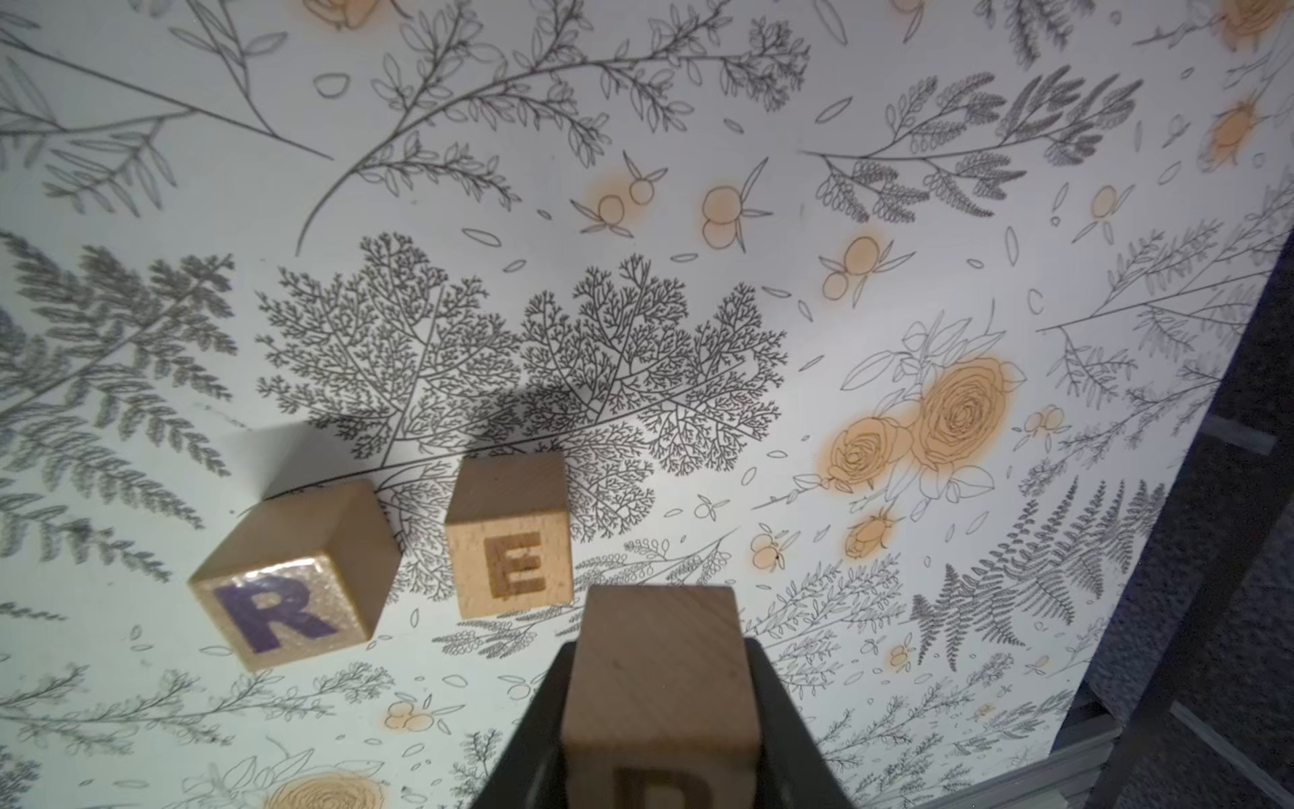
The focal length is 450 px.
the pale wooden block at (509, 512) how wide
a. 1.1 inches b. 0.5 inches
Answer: a. 1.1 inches
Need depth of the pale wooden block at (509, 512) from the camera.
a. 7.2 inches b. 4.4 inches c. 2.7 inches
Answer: b. 4.4 inches
